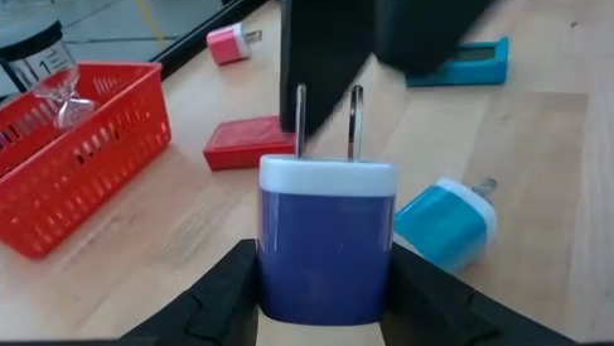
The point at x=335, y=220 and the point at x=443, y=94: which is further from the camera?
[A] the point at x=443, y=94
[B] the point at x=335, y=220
A
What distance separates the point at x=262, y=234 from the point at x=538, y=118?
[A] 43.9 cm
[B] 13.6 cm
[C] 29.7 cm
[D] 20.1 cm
D
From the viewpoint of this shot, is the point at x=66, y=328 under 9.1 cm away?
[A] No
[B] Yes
A
